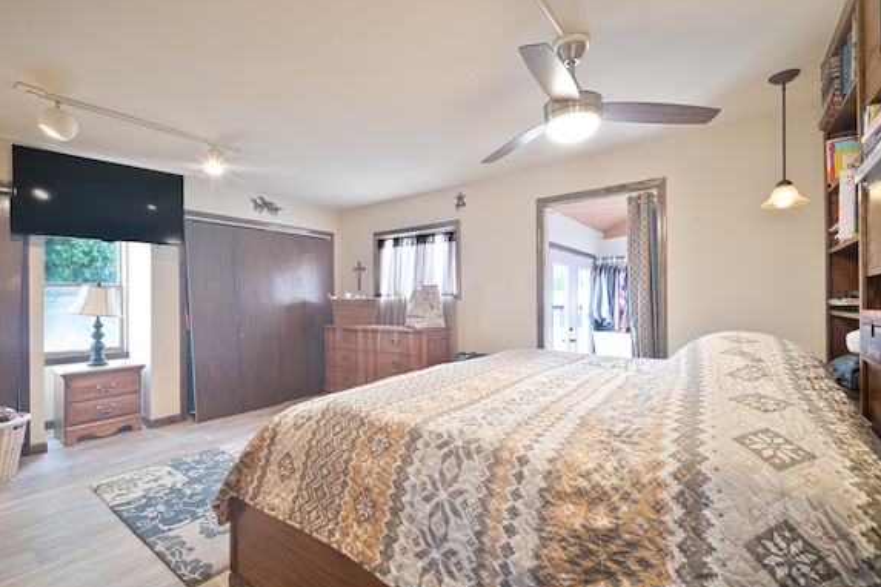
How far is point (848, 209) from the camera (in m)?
1.581
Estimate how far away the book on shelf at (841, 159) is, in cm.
180.6
